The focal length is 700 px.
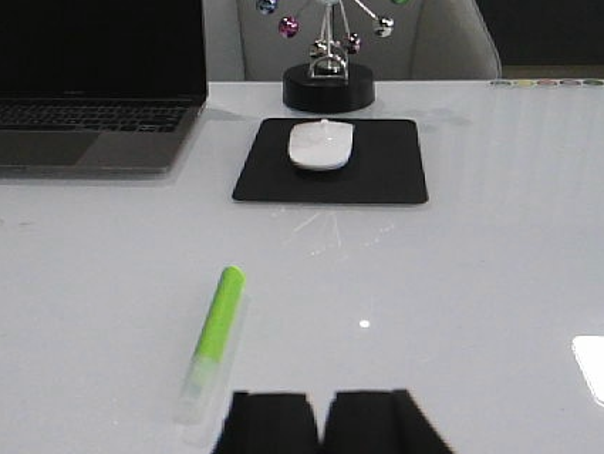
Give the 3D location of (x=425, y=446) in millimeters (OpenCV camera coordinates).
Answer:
(17, 31, 97)

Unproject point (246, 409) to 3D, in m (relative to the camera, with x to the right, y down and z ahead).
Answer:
(-0.009, 0.028, 0.108)

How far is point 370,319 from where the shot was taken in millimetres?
432

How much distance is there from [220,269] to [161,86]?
1.273 feet

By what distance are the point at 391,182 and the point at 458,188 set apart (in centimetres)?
5.7

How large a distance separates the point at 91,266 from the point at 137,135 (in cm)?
23.8

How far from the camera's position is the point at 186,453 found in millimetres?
335

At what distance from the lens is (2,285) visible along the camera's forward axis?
474 mm

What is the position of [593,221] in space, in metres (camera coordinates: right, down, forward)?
(0.225, -0.004, 0.543)

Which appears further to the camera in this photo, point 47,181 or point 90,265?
point 47,181

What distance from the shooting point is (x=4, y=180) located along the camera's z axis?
0.633 m

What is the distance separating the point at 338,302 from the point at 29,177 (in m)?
0.338

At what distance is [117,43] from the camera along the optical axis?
79.8cm

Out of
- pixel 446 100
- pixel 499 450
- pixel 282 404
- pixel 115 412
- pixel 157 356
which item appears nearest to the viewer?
pixel 282 404

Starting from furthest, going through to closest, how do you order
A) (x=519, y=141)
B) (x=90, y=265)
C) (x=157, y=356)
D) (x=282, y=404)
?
(x=519, y=141), (x=90, y=265), (x=157, y=356), (x=282, y=404)

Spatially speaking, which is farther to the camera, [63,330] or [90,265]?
[90,265]

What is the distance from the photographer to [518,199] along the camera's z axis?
1.907ft

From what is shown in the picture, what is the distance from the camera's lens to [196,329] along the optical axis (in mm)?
426

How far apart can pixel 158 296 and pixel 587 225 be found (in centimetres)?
32.6

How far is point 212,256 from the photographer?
19.90 inches

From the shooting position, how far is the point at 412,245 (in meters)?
0.515

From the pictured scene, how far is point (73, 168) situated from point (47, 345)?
25.4 centimetres

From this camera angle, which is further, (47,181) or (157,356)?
(47,181)
